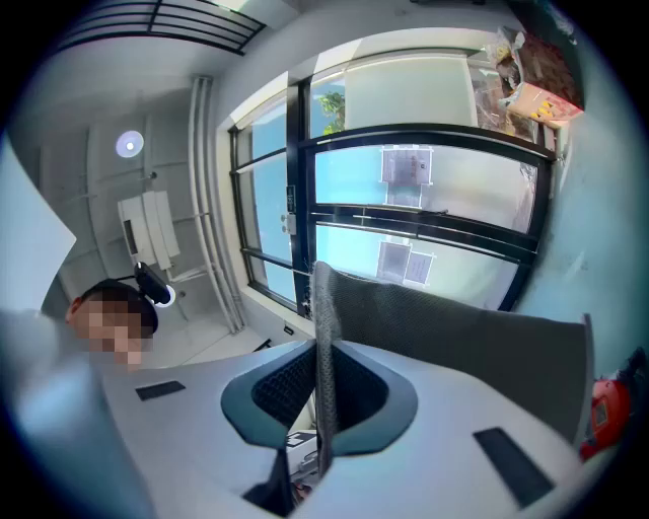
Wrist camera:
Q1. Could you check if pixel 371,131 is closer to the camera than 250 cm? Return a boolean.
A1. true

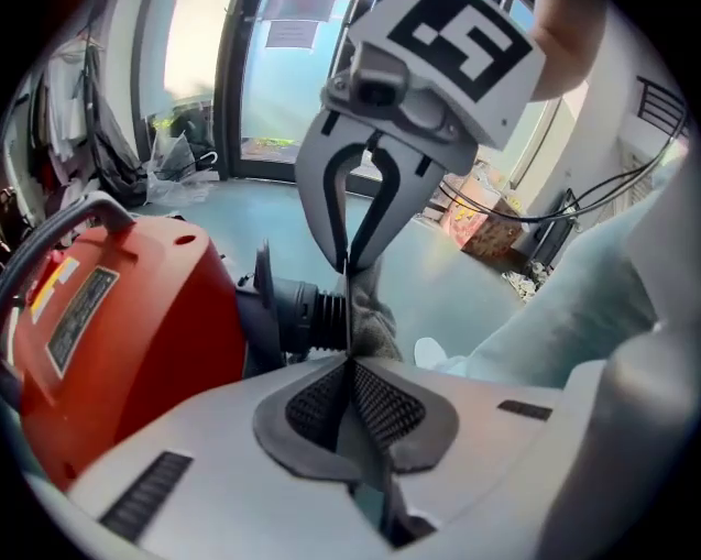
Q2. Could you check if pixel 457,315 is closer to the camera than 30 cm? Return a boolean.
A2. false

